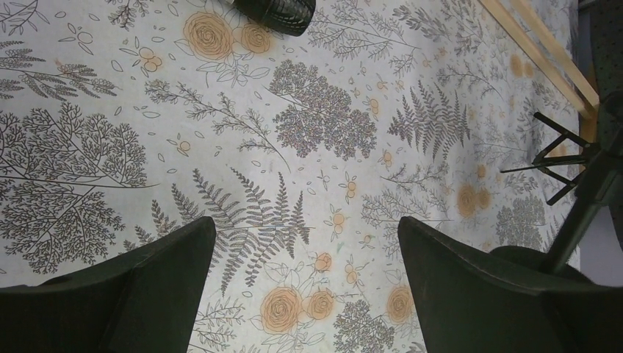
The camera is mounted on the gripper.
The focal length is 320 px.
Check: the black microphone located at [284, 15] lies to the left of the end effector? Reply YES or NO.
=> YES
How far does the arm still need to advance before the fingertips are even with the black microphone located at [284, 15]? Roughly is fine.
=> Close to 18 cm.
